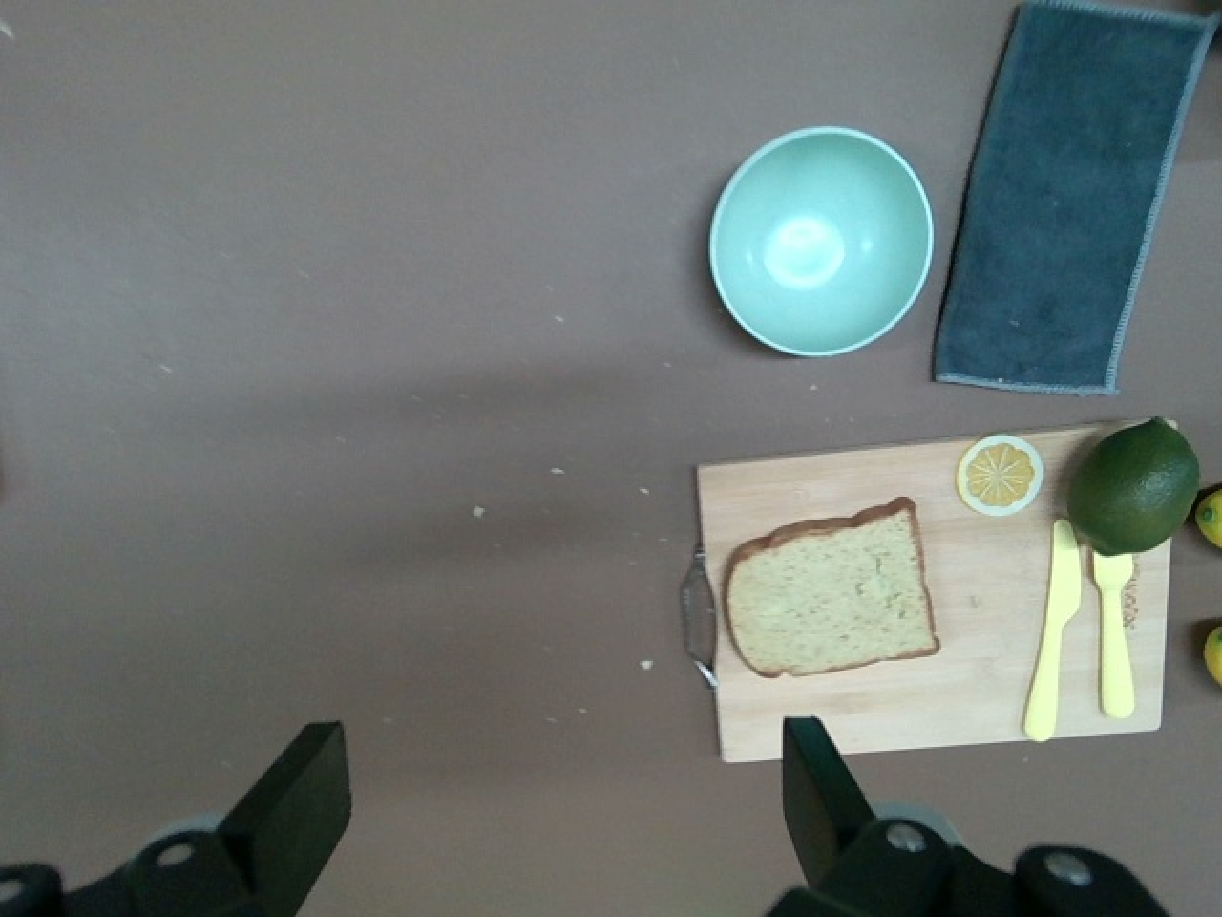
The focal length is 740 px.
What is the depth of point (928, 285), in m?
0.50
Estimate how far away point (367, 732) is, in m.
0.59
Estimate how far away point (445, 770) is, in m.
0.59
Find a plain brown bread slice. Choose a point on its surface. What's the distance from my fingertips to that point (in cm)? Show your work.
Where the fingertips would meet: at (566, 730), depth ~ 16.4 cm
Plain brown bread slice: at (825, 593), depth ~ 53.4 cm
Forward = object depth - fingertip depth = 53.4 - 16.4 = 37.0 cm
Right of the fingertips ~ 16.3 cm
Down from the fingertips ~ 3.6 cm
Straight-line distance = sqrt(forward**2 + right**2 + down**2) = sqrt(37.0**2 + 16.3**2 + 3.6**2) = 40.6 cm
